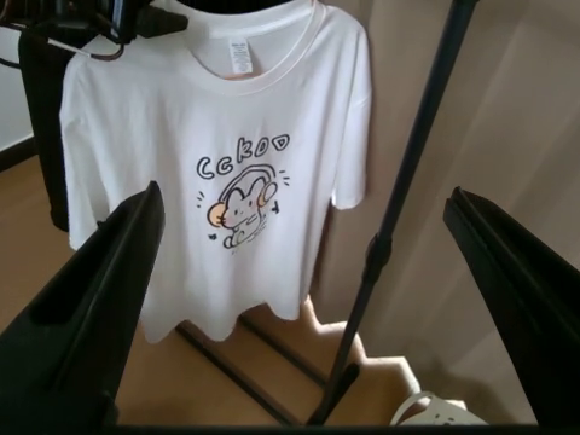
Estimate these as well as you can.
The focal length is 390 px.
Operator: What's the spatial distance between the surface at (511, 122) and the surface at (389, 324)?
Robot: 0.708 meters
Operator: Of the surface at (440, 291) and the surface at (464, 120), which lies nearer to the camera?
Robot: the surface at (464, 120)
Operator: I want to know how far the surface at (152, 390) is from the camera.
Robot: 1.147 meters
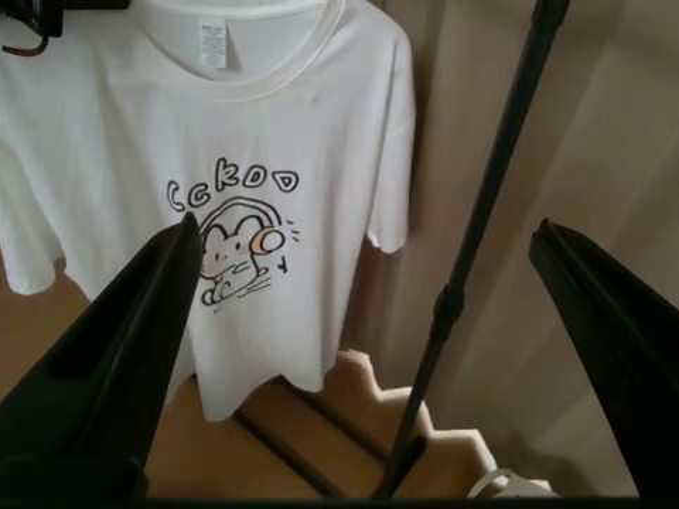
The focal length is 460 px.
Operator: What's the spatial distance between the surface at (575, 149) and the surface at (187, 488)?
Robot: 1.120 meters
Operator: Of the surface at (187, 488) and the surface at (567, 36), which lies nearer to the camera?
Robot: the surface at (567, 36)
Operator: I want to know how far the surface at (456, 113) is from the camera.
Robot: 0.688 meters
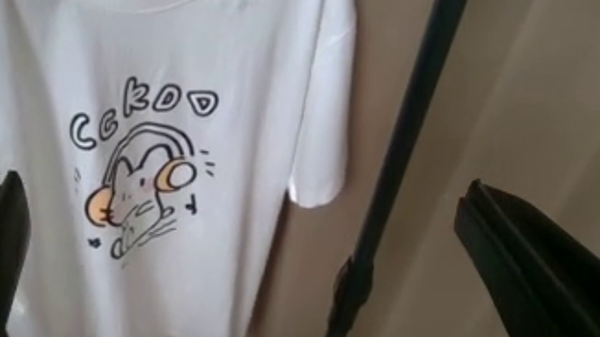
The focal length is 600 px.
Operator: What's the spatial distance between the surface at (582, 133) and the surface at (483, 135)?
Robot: 0.095 meters
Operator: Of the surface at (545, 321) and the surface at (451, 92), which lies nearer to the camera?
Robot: the surface at (545, 321)
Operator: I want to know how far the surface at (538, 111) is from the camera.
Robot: 0.646 meters
